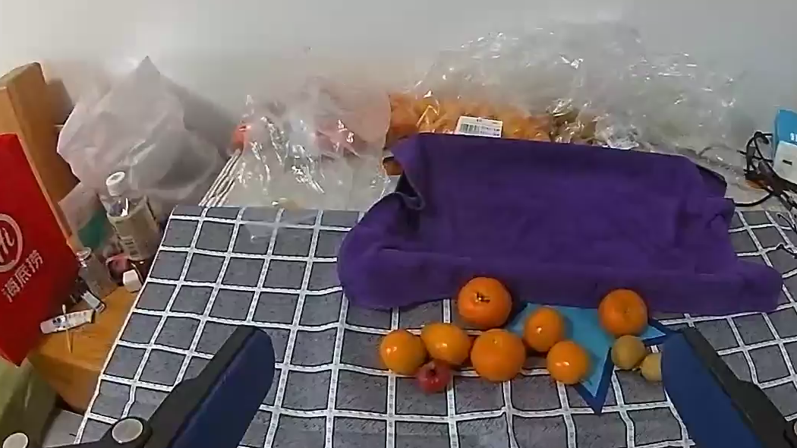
If the image were mistakenly rotated 180 degrees, which side of centre would the purple towel at (553,219) land on, right or left? Left
Suppose the planner mirrors the frame horizontally. Which side, right or left, holds the purple towel at (553,219)? Left
